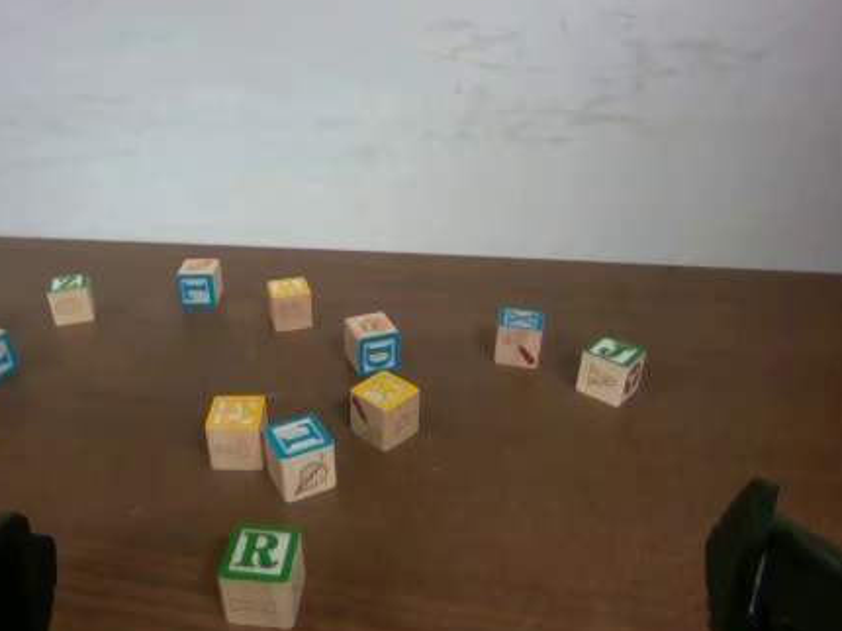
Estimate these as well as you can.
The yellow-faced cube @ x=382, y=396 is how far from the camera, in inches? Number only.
14.5
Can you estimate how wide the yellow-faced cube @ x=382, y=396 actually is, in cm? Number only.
3.9
